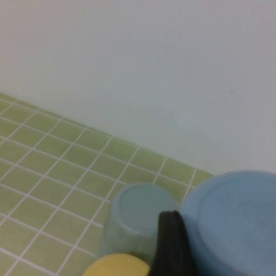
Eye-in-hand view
From the viewpoint of this photo, point x=19, y=65 is 53.2 centimeters away.
From the lens, point x=64, y=114 is about 56.4 centimeters away.
The picture puts point x=157, y=94 at a depth of 46.1 centimeters.
As the crow flies, point x=134, y=137 to point x=137, y=49 is 14.7 centimeters.
Depth-wise, of point x=137, y=49 and point x=104, y=134, the nearer is point x=137, y=49.
By my estimate, point x=162, y=172 is 52.3 centimeters from the camera.
